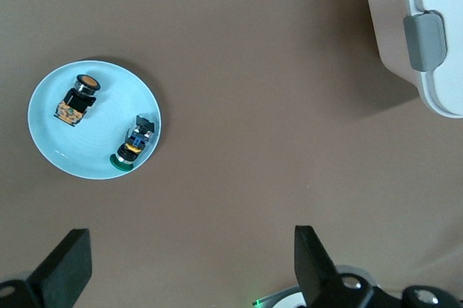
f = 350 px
the plate width estimate ... 18.9cm
est. distance the small jar at pixel (76,105) to the plate at pixel (49,137) ... 8.5cm
camera-to-small jar distance ... 47.2cm
measured depth of the plate ... 51.2cm
